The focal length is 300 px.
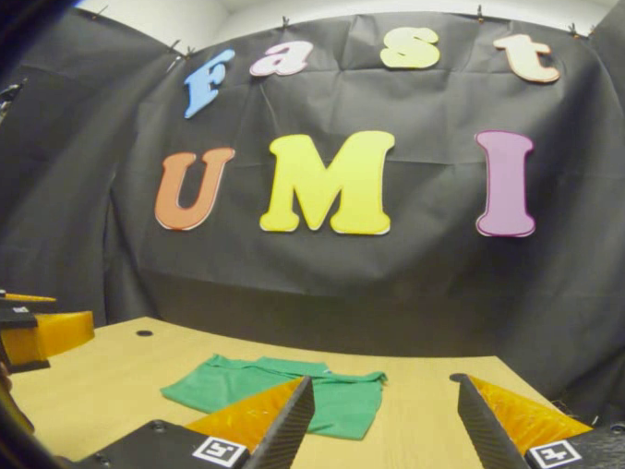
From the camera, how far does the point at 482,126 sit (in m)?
0.654

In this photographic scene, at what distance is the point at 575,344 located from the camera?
1.506ft

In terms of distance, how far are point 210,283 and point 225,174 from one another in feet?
1.215

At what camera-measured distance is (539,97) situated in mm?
576

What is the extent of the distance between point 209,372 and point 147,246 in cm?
58.3

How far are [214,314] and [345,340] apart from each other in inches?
15.72

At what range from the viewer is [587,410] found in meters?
0.393

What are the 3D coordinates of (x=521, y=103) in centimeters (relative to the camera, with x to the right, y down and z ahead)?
(55.3, -44.6, 60.7)

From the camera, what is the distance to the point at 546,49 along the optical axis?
0.572m

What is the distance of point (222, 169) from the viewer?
89.8 cm

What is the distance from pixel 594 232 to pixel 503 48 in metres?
0.759

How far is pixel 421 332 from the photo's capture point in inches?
26.32

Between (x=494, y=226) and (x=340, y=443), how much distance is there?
59.7 centimetres

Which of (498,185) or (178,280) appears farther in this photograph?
(178,280)

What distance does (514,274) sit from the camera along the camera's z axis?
57.6 cm

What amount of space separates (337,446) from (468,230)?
576mm

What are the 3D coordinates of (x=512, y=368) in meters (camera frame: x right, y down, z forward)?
(0.497, 0.400, 0.559)

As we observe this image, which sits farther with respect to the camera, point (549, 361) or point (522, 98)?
point (522, 98)

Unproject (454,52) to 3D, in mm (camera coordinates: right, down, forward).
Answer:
(414, -716, 730)

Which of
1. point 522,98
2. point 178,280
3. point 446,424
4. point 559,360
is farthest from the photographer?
point 178,280

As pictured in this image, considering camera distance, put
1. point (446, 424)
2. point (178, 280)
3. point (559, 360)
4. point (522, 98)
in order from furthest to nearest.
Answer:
point (178, 280)
point (522, 98)
point (559, 360)
point (446, 424)

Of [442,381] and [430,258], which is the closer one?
[442,381]

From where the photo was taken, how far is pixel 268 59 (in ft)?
3.205
